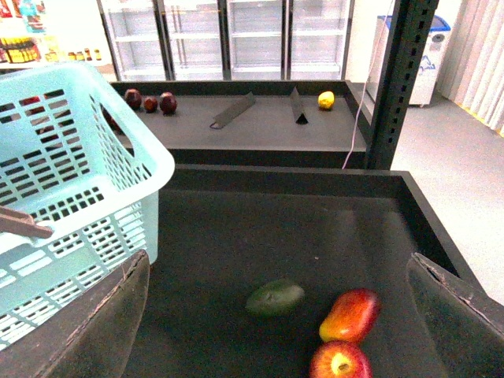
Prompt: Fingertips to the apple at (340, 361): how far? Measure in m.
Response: 0.369

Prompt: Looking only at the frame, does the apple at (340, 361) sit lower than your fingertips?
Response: yes

